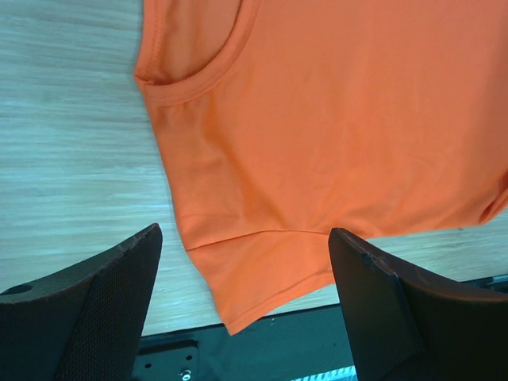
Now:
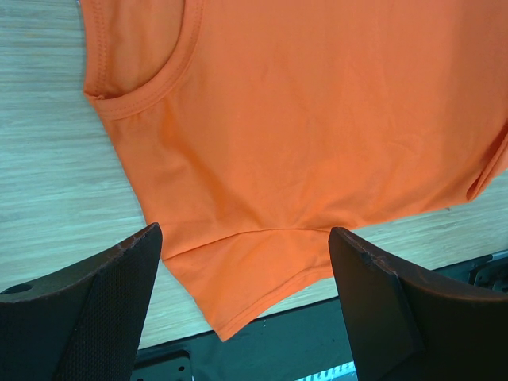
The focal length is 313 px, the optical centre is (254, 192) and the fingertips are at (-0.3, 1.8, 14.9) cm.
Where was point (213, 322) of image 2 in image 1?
[224, 316]
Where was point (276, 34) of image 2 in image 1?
[324, 41]
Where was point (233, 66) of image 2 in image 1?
[279, 67]
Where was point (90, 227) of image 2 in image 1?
[121, 210]
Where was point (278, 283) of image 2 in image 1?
[290, 284]
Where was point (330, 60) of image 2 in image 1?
[371, 73]
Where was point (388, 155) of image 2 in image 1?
[411, 170]
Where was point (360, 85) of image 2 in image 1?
[395, 99]
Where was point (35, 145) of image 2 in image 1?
[80, 123]
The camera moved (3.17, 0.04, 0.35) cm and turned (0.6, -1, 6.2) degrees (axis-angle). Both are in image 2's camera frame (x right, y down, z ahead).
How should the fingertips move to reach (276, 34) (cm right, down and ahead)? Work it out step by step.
Same point in image 1: (324, 41)
Lens distortion: small
Corrected for the turn = (324, 41) rotated by (-0.6, 1, -6.2) degrees = (313, 38)
Shift in x = 313 - 276 = 37 px
Pixels from centre = 313 - 254 = 59 px
Depth = (focal length * move right - pixels from centre * move ahead) / shift = (313 * 3.17 - 59 * 0.35) / 37 = (992.21 - 20.65) / 37 = 971.56 / 37 = 26.3 cm
Right of the camera = (x - centre x) * depth / focal length = (276 - 254) * 26.3 / 313 = 1.8 cm
Down from the camera = (y - centre y) * depth / focal length = (34 - 192) * 26.3 / 313 = -13.3 cm
Offset = (right, down, depth) - fingertips = (1.8, -13.3, 26.3) - (-0.3, 1.8, 14.9) = (2.1, -15.1, 11.4) cm
Would the fingertips close on that exact spot? no
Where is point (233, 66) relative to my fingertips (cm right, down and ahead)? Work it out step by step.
Same point in image 1: (279, 67)
Lens distortion: small
Corrected for the turn = (279, 67) rotated by (-0.6, 1, -6.2) degrees = (271, 68)
Shift in x = 271 - 233 = 38 px
Pixels from centre = 271 - 254 = 17 px
Depth = (focal length * move right - pixels from centre * move ahead) / shift = (313 * 3.17 - 17 * 0.35) / 38 = (992.21 - 5.95) / 38 = 986.26 / 38 = 26.0 cm
Right of the camera = (x - centre x) * depth / focal length = (233 - 254) * 26.0 / 313 = -1.7 cm
Down from the camera = (y - centre y) * depth / focal length = (66 - 192) * 26.0 / 313 = -10.5 cm
Offset = (right, down, depth) - fingertips = (-1.7, -10.5, 26.0) - (-0.3, 1.8, 14.9) = (-1.4, -12.3, 11.1) cm
Would the fingertips close on that exact spot? no
